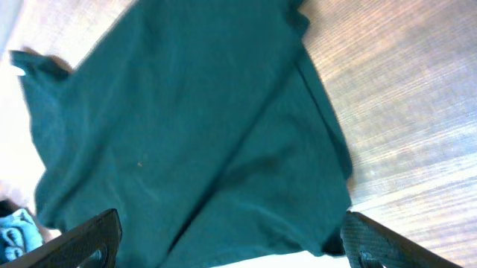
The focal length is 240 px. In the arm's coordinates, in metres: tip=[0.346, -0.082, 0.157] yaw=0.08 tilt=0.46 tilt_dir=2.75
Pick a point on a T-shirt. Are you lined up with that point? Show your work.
T-shirt: pixel (189, 138)
Where the gripper would land: (304, 133)
Gap right in the picture ≈ -0.143 m
Gap up in the picture ≈ -0.022 m
Picture right, in the arm's axes = (cos(yaw), sin(yaw)) = (cos(0.08), sin(0.08)) = (0.997, 0.080)
Picture up, in the arm's axes = (-sin(yaw), cos(yaw)) = (-0.080, 0.997)
Move = gap right × picture right + gap up × picture up = -0.143 × (0.997, 0.080) + (-0.022) × (-0.080, 0.997) = (-0.141, -0.033) m
Goal = tip + move = (0.346, -0.082) + (-0.141, -0.033) = (0.205, -0.115) m
Distance to move = √((-0.141)² + (-0.033)²) = 0.145 m
Lined up (within 0.02 m)? 0.145 ≥ 0.02, so no
